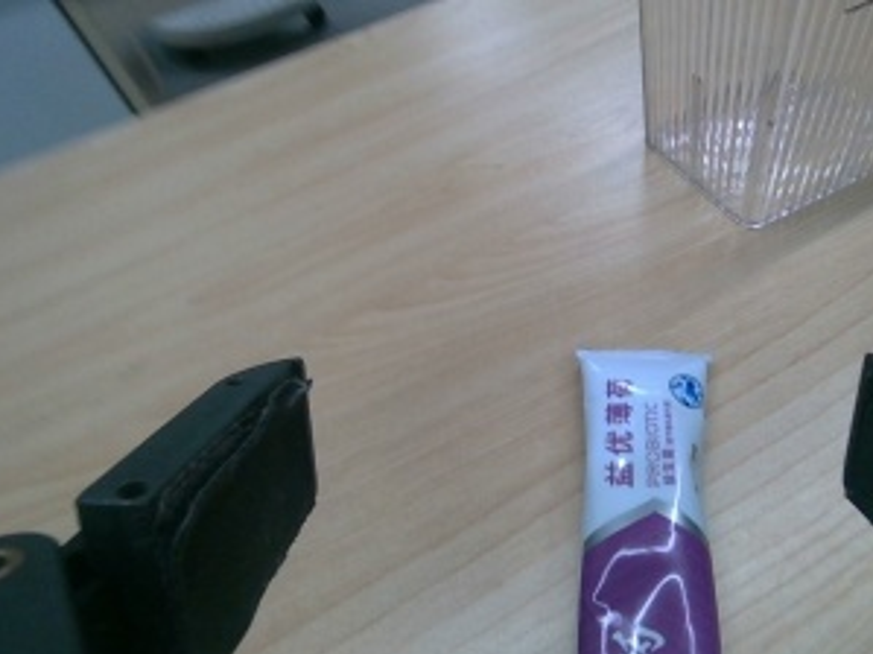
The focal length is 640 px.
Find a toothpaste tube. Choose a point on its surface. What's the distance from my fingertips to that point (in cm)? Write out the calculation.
Where the fingertips would meet: pixel (568, 392), depth: about 11.4 cm
Toothpaste tube: pixel (649, 626), depth: about 16.0 cm
Ahead = object depth - fingertip depth = 16.0 - 11.4 = 4.6 cm
Right of the fingertips: about 2.5 cm
Down from the fingertips: about 6.2 cm
Straight-line distance = sqrt(ahead^2 + right^2 + down^2) = sqrt(4.6^2 + 2.5^2 + 6.2^2) = 8.1 cm
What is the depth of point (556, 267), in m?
0.264
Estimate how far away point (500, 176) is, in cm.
30.3
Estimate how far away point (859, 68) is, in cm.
21.6
